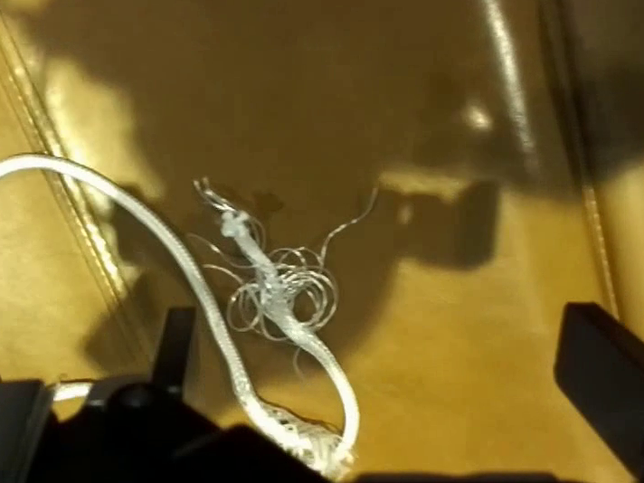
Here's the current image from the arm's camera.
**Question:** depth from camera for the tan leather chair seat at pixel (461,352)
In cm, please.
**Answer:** 31.5

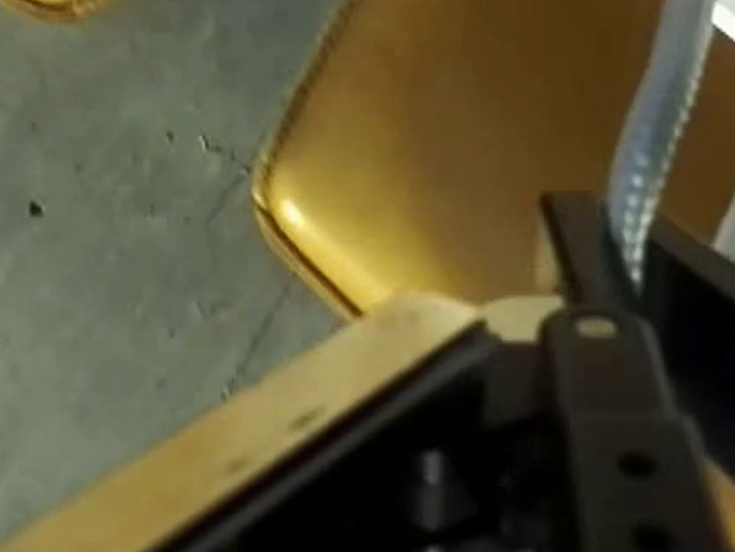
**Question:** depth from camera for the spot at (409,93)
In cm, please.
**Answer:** 40.7

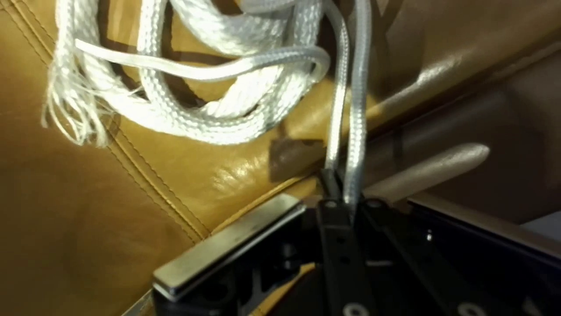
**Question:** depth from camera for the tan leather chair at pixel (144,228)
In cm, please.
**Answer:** 20.6

